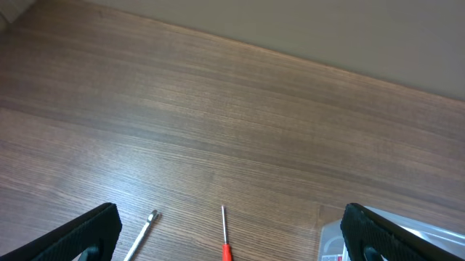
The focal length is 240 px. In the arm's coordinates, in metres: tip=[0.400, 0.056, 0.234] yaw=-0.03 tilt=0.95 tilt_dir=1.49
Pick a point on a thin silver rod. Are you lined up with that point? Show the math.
Thin silver rod: pixel (223, 211)
Going straight down, the gripper lands at: (217, 243)
Offset right in the image ≈ 0.007 m
Offset up in the image ≈ 0.041 m
Image right, in the arm's axes = (cos(yaw), sin(yaw)) = (cos(-0.03), sin(-0.03)) = (1.000, -0.030)
Image up, in the arm's axes = (-sin(yaw), cos(yaw)) = (0.030, 1.000)
Move = offset right × image right + offset up × image up = 0.007 × (1.000, -0.030) + 0.041 × (0.030, 1.000) = (0.008, 0.041) m
Goal = tip + move = (0.400, 0.056) + (0.008, 0.041) = (0.408, 0.097) m
Length of the move = √(0.008² + 0.041²) = 0.042 m
Lined up (within 0.02 m)? 0.042 ≥ 0.02, so no
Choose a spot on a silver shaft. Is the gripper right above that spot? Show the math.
Silver shaft: pixel (154, 214)
Going straight down, the gripper lands at: (217, 243)
Offset right in the image ≈ -0.087 m
Offset up in the image ≈ 0.033 m
Image right, in the arm's axes = (cos(yaw), sin(yaw)) = (cos(-0.03), sin(-0.03)) = (1.000, -0.030)
Image up, in the arm's axes = (-sin(yaw), cos(yaw)) = (0.030, 1.000)
Move = offset right × image right + offset up × image up = -0.087 × (1.000, -0.030) + 0.033 × (0.030, 1.000) = (-0.086, 0.036) m
Goal = tip + move = (0.400, 0.056) + (-0.086, 0.036) = (0.314, 0.092) m
Length of the move = √((-0.086)² + 0.036²) = 0.093 m
Lined up (within 0.02 m)? 0.093 ≥ 0.02, so no
